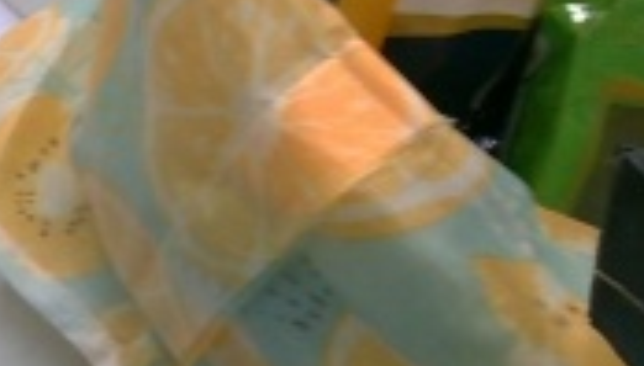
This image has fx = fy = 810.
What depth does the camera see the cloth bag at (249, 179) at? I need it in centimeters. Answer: 11.9 centimeters
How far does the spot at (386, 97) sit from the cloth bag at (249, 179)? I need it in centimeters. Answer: 2.3 centimeters
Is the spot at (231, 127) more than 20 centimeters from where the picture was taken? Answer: no
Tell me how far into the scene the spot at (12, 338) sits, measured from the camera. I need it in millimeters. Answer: 201 millimeters
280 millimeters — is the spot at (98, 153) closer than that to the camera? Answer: yes
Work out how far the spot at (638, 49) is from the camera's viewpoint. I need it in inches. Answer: 5.7 inches
